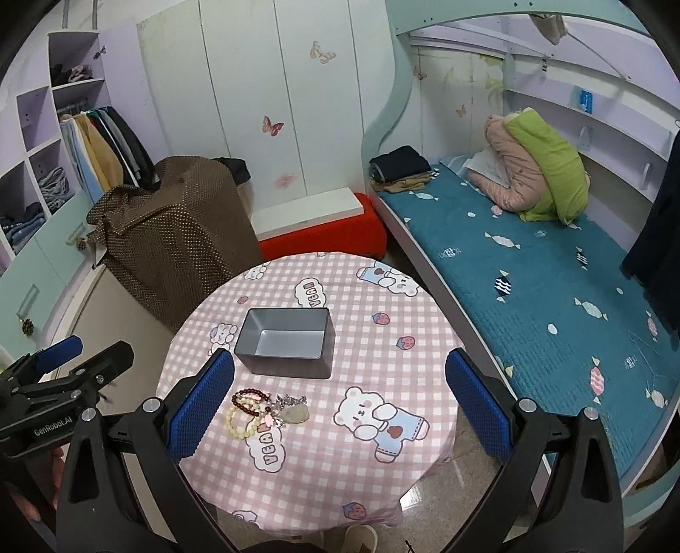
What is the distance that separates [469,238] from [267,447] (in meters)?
1.050

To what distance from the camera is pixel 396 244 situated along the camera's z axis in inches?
59.36

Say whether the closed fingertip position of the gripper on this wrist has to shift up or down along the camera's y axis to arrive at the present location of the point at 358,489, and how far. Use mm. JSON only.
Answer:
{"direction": "down", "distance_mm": 240}

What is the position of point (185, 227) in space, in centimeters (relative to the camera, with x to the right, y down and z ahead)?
(-50.7, -16.2, 74.7)

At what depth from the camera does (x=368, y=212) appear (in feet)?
4.633

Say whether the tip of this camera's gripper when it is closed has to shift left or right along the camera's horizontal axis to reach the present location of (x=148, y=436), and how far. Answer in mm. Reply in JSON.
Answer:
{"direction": "left", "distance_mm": 58}

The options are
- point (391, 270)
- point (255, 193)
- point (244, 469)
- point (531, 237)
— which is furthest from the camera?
point (255, 193)

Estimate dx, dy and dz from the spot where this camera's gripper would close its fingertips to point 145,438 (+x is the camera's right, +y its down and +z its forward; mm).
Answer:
(-58, 11, -79)

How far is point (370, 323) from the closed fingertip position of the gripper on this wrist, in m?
0.337

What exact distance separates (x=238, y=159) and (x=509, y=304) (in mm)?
1390

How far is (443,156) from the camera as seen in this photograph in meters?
1.568

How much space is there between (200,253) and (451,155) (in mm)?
1648

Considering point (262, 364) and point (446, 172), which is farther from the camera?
point (446, 172)

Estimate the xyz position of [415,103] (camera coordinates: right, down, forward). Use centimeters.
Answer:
(46.6, -105.5, 129.8)

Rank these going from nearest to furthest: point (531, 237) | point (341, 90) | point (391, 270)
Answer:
point (391, 270)
point (531, 237)
point (341, 90)

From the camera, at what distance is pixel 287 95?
45.52 inches

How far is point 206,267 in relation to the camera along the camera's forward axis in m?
0.848

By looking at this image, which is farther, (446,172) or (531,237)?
(446,172)

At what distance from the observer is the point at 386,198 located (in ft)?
4.480

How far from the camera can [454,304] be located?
2.797ft

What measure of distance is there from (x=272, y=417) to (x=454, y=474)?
2.922 feet

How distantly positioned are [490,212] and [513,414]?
1.342m

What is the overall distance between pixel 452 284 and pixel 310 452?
751 mm

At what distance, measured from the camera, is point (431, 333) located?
1.380 feet

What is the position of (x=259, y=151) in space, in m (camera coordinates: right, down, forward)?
(-0.458, -0.713, 1.332)

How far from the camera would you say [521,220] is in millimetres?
1069
